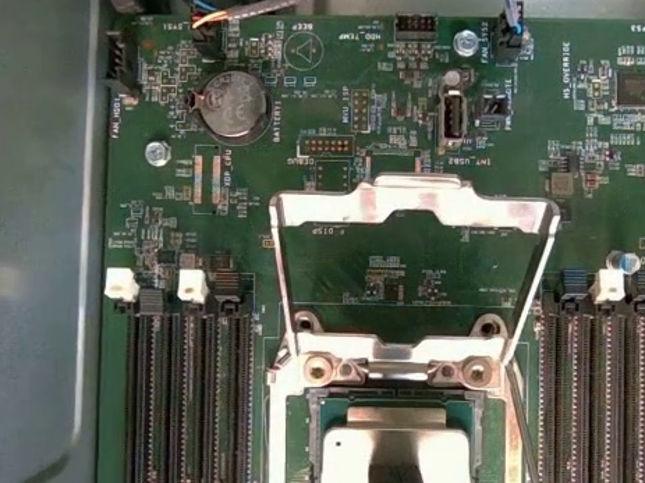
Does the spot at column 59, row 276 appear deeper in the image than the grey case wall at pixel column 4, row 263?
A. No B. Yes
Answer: B
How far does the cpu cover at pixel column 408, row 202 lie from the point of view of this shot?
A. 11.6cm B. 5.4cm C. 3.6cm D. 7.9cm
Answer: A
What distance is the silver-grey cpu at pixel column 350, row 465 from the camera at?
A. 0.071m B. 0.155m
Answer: B
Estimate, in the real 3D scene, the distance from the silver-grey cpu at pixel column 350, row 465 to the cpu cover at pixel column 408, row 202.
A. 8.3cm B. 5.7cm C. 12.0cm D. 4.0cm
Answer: A
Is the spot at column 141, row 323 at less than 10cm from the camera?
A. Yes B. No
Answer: B
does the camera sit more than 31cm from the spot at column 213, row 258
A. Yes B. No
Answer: B
